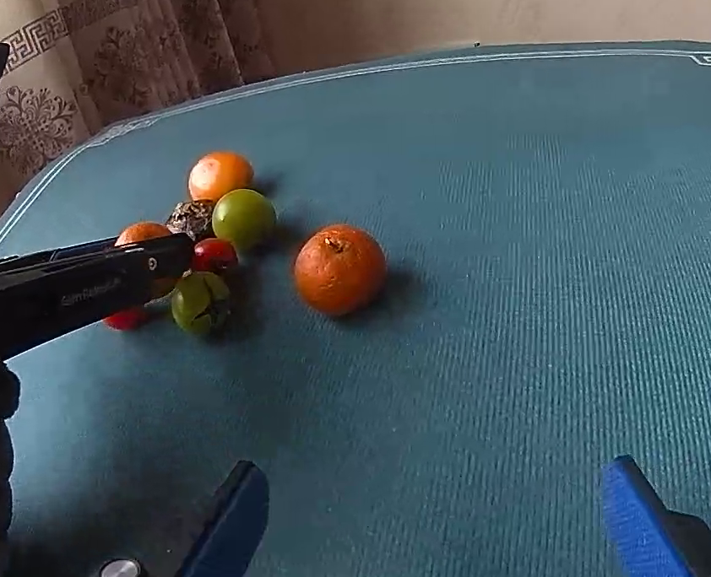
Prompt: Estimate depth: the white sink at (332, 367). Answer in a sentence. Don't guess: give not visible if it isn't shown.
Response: not visible

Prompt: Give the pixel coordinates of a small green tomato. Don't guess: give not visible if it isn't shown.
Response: (201, 303)

